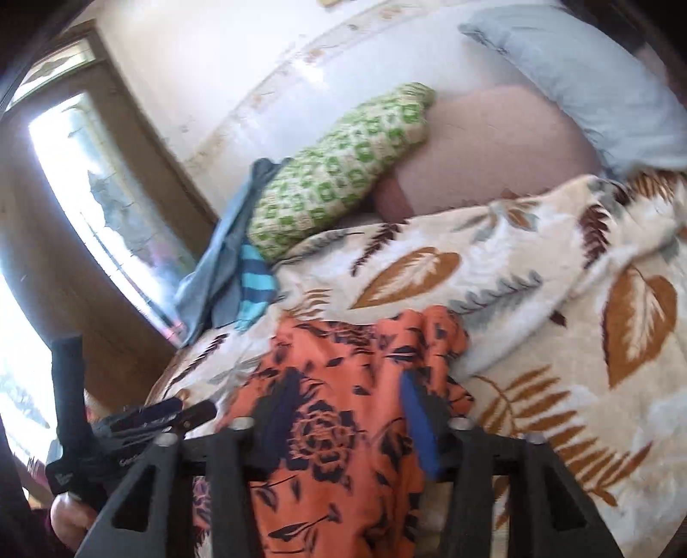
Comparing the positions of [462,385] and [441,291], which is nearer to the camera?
[462,385]

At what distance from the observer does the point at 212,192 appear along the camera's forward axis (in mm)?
1114

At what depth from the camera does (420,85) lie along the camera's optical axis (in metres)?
0.510

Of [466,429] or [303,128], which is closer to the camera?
[466,429]

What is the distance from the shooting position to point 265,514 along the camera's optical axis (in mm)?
139

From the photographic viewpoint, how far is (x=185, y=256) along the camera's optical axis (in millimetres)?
1017

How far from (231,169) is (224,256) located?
708 millimetres

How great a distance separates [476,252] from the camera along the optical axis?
13.12 inches

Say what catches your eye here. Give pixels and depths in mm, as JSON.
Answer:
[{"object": "garment", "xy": [343, 412], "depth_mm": 189}]

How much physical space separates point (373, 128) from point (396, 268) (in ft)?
0.943

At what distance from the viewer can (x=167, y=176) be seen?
0.925m

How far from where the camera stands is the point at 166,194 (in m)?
0.931

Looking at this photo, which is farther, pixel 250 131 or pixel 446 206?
pixel 250 131

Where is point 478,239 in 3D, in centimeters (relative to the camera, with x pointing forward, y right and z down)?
(35.2, 19.4, -9.4)

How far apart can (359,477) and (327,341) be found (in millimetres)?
155

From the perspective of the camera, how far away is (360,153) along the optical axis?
0.462 metres

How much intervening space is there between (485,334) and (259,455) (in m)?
0.234

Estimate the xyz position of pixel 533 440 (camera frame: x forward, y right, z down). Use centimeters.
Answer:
(6.4, 6.3, 4.7)
